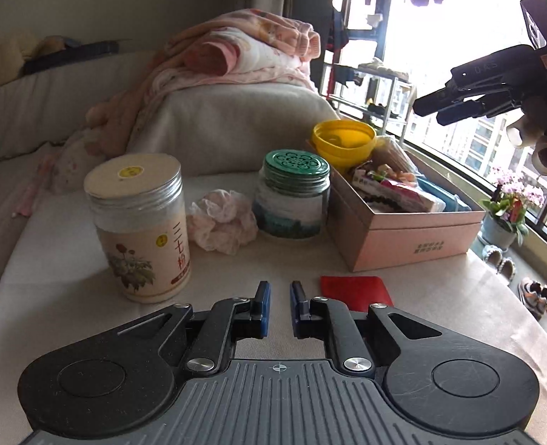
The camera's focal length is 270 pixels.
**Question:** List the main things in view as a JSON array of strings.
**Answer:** ["jar with a cream lid", "crumpled pale material", "jar with a green lid", "pink box with packets", "yellow round object", "flat red square", "white table", "sofa", "pink blanket", "pink flowers", "black robot arm"]

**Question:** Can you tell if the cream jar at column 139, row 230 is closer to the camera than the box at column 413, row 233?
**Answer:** yep

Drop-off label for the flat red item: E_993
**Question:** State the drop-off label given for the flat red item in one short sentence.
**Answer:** The drop-off label for the flat red item is E_993.

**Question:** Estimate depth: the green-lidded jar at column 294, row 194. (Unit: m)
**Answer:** Depth: 0.243 meters.

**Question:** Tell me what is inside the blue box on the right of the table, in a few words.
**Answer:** The box is pink; it holds packets.

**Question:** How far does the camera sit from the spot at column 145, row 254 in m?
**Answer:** 0.171 meters or so.

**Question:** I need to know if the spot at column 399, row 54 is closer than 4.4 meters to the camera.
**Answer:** yep

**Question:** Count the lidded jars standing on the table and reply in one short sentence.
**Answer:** There are two lidded jars on the table.

